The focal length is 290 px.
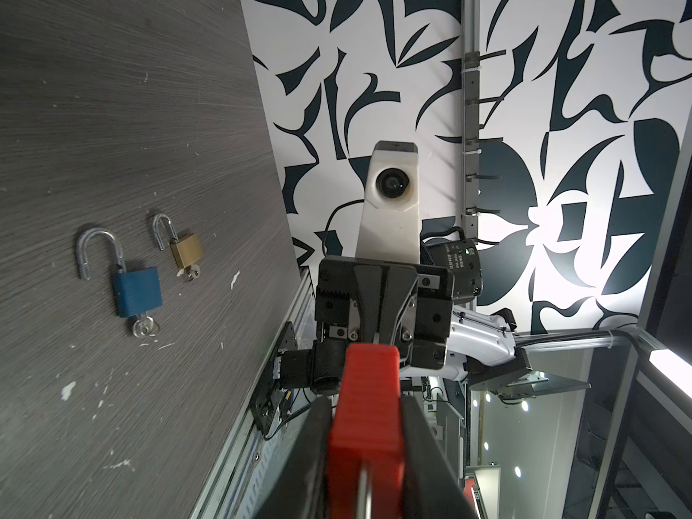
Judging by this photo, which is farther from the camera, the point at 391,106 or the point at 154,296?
the point at 391,106

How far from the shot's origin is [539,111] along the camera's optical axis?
24.18 inches

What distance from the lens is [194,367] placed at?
1.127 ft

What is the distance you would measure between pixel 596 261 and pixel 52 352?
1010mm

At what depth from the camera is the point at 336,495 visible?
0.075m

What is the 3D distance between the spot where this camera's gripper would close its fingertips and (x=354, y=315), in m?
0.082

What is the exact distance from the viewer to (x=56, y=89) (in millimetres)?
219

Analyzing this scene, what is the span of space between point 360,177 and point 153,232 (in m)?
0.498

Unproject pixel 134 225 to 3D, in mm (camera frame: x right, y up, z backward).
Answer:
(-194, 29, -277)

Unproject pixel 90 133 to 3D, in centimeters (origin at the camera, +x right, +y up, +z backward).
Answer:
(-20.5, 9.5, -24.2)

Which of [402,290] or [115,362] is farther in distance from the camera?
[115,362]

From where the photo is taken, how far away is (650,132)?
60.8 cm

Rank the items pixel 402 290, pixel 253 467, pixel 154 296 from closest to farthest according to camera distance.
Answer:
pixel 402 290
pixel 154 296
pixel 253 467

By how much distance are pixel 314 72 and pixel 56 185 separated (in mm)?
552

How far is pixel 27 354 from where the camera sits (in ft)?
0.638

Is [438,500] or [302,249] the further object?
[302,249]

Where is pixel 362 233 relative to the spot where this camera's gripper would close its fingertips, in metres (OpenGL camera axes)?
(0.008, 0.065, -0.111)

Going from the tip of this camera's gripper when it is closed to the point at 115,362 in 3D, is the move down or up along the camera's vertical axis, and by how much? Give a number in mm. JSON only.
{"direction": "down", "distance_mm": 31}

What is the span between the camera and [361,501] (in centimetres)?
6.6

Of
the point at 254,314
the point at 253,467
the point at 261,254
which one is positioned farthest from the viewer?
the point at 261,254

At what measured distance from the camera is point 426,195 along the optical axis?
2.336 feet

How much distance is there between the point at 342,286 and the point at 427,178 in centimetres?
56.9

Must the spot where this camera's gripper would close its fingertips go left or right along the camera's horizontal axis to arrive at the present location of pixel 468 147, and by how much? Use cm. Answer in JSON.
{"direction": "right", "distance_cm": 27.5}

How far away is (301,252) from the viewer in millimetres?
803

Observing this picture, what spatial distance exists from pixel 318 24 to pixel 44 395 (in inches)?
26.99

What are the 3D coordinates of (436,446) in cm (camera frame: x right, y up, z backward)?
(2.2, -4.3, -7.2)

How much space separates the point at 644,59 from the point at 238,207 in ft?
2.828
